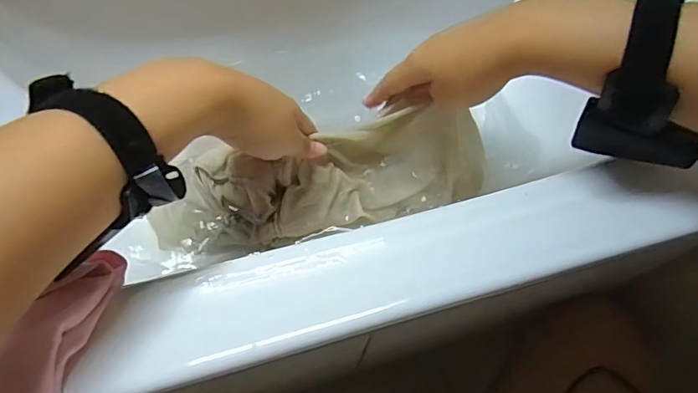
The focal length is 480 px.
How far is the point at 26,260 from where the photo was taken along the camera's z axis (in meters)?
0.19

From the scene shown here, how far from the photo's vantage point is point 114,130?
21.9 cm

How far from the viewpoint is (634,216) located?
29.9cm

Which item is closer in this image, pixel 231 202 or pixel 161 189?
pixel 161 189

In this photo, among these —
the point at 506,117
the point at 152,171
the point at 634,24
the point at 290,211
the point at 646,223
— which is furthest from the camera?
the point at 506,117

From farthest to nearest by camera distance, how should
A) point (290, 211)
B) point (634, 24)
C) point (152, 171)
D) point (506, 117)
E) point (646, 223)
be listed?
1. point (506, 117)
2. point (290, 211)
3. point (646, 223)
4. point (634, 24)
5. point (152, 171)

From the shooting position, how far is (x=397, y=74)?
0.37 meters

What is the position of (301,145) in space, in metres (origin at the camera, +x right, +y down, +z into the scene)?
(-0.036, -0.039, 0.360)

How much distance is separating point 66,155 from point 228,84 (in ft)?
0.32

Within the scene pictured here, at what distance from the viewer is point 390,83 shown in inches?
15.17

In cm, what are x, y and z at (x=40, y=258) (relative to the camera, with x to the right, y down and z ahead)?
(-12.7, 2.6, 19.6)

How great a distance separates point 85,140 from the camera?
212 millimetres

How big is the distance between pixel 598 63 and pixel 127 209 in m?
0.26

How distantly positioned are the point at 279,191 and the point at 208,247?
0.255 feet

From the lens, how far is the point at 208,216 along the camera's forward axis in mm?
404

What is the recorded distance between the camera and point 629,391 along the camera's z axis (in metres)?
0.53

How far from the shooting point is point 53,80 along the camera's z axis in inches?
9.26

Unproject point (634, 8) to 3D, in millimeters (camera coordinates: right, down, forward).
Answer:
(152, -100, 254)

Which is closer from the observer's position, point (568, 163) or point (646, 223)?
point (646, 223)

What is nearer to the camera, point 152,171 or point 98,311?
point 152,171

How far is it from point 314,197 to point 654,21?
261 mm

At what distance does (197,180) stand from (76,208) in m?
0.20

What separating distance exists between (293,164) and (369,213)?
77 mm
